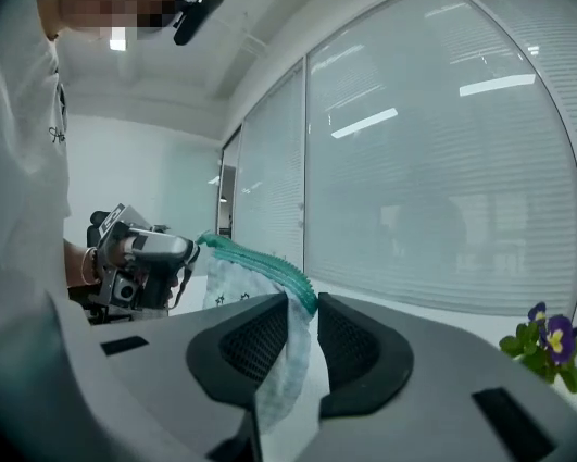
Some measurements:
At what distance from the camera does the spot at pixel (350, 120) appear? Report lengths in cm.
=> 60.8 cm
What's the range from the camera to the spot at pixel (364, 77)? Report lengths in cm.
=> 52.0 cm
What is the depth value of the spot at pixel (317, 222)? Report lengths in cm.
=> 78.3 cm
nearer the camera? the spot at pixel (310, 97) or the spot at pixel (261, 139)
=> The spot at pixel (310, 97)
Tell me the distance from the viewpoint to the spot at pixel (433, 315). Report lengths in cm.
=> 34.6 cm
